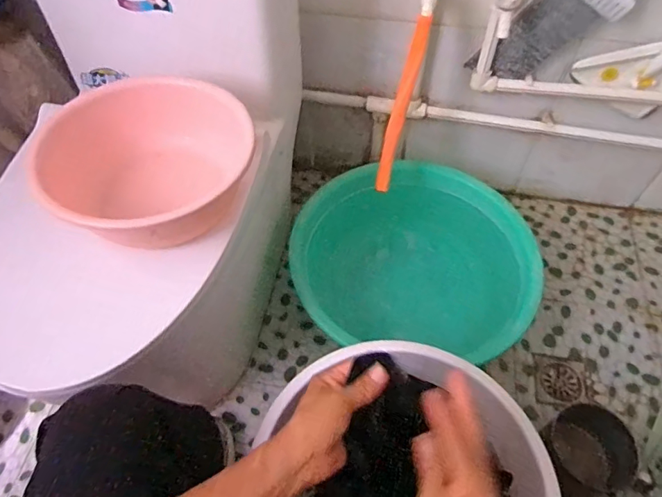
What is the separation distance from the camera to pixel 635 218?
1.195 metres

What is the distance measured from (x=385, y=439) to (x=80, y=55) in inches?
30.34

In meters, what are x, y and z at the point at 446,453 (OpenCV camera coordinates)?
(0.099, 0.176, 0.407)

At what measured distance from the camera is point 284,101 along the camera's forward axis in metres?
0.821

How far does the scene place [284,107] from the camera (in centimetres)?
82.7

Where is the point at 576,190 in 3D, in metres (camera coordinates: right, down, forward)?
(0.616, -0.145, 1.192)

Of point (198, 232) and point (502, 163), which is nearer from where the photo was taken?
point (198, 232)

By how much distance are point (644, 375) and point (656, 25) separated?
67.1cm

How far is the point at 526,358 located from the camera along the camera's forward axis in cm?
100.0

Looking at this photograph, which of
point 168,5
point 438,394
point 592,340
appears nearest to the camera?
point 438,394

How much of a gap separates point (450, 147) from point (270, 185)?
1.623 feet

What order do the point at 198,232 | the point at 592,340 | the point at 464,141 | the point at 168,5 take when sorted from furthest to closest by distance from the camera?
the point at 464,141 > the point at 592,340 > the point at 168,5 > the point at 198,232

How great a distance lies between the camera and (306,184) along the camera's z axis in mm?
1257

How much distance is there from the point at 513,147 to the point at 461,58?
0.277 meters

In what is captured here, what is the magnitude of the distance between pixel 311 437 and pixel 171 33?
24.84 inches

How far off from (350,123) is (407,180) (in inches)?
10.35

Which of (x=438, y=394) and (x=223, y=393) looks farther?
(x=223, y=393)

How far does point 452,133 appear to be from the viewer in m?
1.112

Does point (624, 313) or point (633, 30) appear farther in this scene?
point (624, 313)

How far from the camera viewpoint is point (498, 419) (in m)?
0.574

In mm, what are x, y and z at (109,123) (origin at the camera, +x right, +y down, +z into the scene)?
(-318, -179, 681)

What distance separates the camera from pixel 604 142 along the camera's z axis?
41.97 inches

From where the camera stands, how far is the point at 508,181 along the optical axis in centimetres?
119.5
